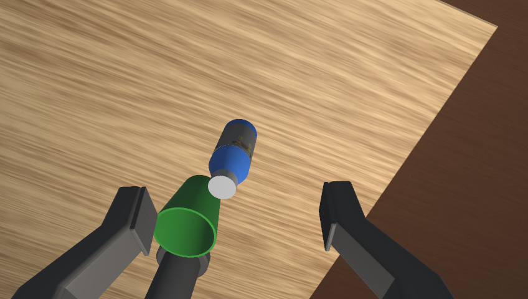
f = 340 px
Q: The point at (377, 123) — left of the gripper or not?
A: no
Q: gripper pushed 42 centimetres where it points... still short of the bottle?
A: no
Q: Can you tell how far the cup is from the camera? Reply in plain English.
A: Roughly 49.8 centimetres from the viewpoint.
Q: How far are the tips of the gripper jaws from the point at (91, 121)? Reply in plain English.
A: approx 42.7 centimetres
Q: Is the gripper currently to the right of the cup, so that it must move left?
A: yes
Q: The point at (377, 50): how far in front of the fingers, along the direction the hand points? Reply in plain English.
A: Roughly 28.3 centimetres ahead of the tips.
